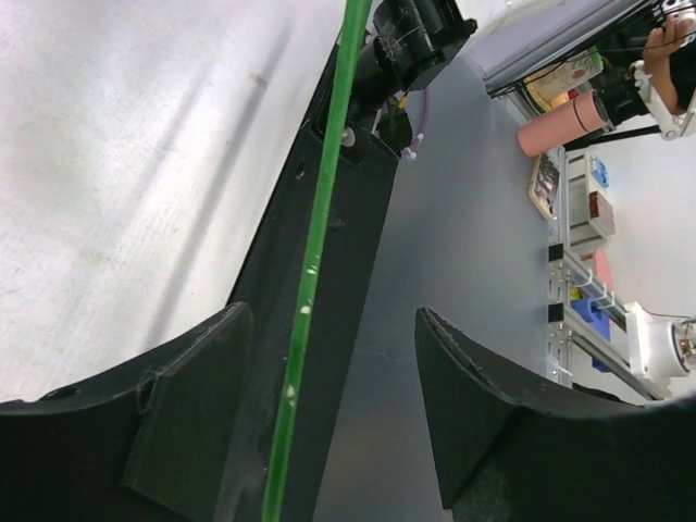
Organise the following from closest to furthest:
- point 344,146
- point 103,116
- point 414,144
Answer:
1. point 103,116
2. point 344,146
3. point 414,144

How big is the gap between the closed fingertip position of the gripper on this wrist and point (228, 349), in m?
0.041

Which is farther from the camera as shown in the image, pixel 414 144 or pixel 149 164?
pixel 414 144

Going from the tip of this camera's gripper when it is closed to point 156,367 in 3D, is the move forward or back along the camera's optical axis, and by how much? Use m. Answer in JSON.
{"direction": "back", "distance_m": 0.060}

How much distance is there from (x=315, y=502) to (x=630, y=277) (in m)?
2.370

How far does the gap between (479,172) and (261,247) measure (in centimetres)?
41.8

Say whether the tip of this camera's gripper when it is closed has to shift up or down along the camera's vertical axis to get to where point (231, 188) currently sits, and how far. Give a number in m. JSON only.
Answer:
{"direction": "up", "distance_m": 0.085}

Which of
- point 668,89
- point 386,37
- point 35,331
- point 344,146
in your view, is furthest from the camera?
point 668,89

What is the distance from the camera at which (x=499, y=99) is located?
2.547 ft

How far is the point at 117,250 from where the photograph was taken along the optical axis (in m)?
0.305

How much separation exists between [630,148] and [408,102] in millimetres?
2535

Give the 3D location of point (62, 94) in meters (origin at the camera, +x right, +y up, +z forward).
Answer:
(-0.205, 0.124, 0.306)

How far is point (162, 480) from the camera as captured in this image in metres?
0.079

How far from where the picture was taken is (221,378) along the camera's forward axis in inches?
4.47

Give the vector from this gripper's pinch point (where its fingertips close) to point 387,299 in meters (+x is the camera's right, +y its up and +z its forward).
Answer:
(0.051, -0.020, 0.318)

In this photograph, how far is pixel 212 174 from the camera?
0.368 meters

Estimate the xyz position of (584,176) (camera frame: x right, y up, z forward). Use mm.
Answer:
(1361, 508, 2416)

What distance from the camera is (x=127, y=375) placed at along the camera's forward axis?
0.278 feet

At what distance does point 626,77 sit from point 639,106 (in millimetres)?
110

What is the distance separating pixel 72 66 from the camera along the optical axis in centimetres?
31.5

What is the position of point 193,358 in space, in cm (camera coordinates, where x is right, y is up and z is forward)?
(-3.4, -2.0, 9.4)

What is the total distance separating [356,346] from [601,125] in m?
0.588

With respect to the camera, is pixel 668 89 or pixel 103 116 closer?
pixel 103 116

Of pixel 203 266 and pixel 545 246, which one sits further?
pixel 545 246

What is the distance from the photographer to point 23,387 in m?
0.253

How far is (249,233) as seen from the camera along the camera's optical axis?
37.7 centimetres

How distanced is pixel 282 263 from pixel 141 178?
134 mm
